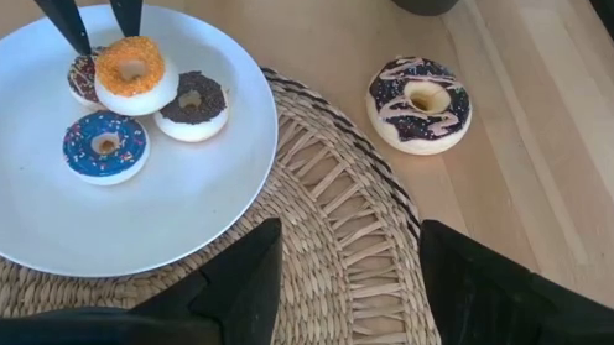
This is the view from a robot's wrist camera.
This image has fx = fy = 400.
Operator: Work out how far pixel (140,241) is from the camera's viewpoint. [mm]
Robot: Close to 243 millimeters.
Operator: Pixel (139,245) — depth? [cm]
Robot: 24.1 centimeters.
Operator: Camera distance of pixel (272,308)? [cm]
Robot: It's about 9.5 centimeters away.
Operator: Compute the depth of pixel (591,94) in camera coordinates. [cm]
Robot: Roughly 37.4 centimeters.
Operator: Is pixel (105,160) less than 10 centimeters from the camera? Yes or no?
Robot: No.
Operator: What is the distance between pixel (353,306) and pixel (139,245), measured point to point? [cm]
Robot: Roughly 13.6 centimeters in a straight line.
